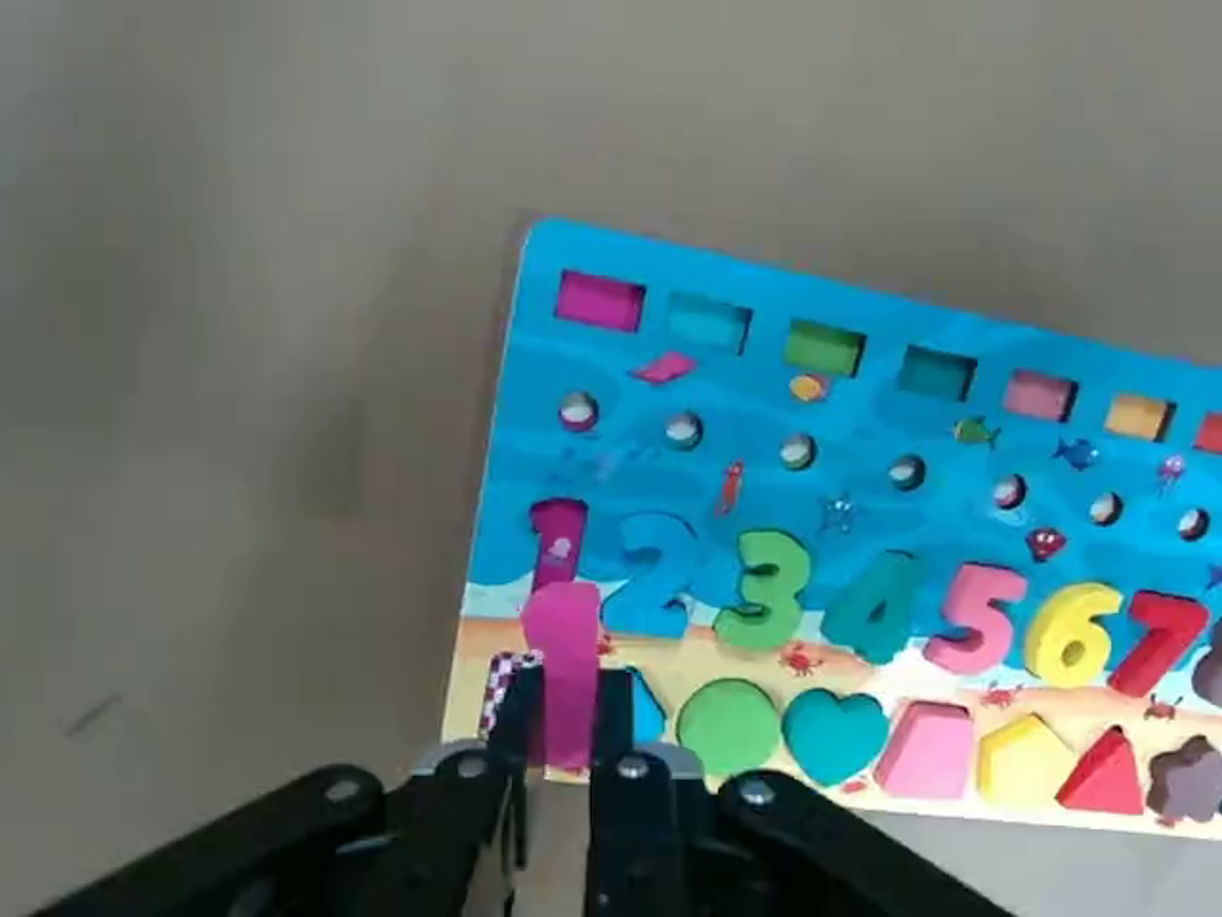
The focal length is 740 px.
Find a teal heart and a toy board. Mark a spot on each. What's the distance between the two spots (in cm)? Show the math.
Teal heart: pixel (833, 734), depth ≈ 24.8 cm
Toy board: pixel (888, 543), depth ≈ 23.9 cm
Offset in the image plane ≈ 6.7 cm
Depth offset = 24.8 - 23.9 = 0.9 cm
Total distance = √(offset in the image plane² + depth offset²) = √(6.7² + 0.9²) = 6.8 cm
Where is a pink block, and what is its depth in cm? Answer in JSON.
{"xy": [927, 759], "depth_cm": 25.6}
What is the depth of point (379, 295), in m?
0.206
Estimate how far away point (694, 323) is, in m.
0.216
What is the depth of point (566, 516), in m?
0.222
